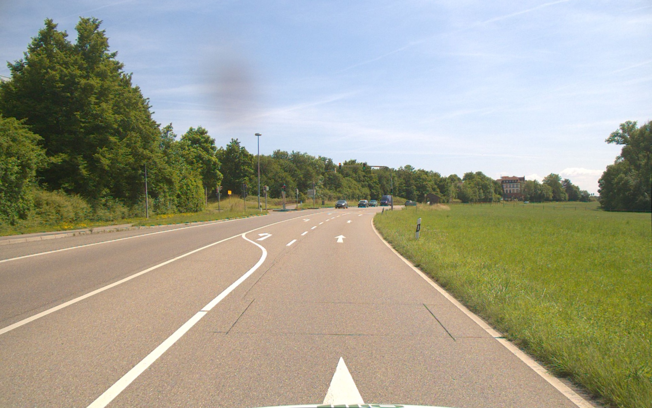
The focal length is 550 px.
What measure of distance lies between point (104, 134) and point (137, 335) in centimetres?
3177

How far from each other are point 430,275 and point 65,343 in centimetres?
775

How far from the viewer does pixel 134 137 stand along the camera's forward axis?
125ft

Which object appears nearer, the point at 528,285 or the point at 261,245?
the point at 528,285

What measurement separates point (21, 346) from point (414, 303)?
17.5 ft

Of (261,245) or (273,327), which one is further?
(261,245)

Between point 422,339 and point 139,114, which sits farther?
point 139,114

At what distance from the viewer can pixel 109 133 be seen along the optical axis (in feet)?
117

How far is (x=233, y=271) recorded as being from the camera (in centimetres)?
1192

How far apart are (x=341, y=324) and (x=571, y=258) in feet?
32.0

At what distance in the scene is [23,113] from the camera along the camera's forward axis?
32.8 meters

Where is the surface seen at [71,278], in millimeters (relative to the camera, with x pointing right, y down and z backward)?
(-4961, 1415, -10487)

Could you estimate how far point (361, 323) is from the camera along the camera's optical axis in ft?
22.9

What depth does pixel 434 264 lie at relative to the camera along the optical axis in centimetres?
1237

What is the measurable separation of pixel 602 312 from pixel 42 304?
7.74 meters

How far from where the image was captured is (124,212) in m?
40.1

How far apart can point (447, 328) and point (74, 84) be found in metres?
33.6

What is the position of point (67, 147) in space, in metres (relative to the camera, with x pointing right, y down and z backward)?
(-16.68, -3.22, -34.65)

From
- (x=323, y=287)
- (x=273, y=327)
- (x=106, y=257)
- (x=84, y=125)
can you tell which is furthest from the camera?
(x=84, y=125)

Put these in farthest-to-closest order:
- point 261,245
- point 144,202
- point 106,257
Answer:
point 144,202
point 261,245
point 106,257

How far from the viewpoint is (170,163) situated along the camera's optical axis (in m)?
53.8

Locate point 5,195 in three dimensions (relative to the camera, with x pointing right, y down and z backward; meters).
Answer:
(-14.33, -0.23, -24.11)

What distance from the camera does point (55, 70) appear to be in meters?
32.4
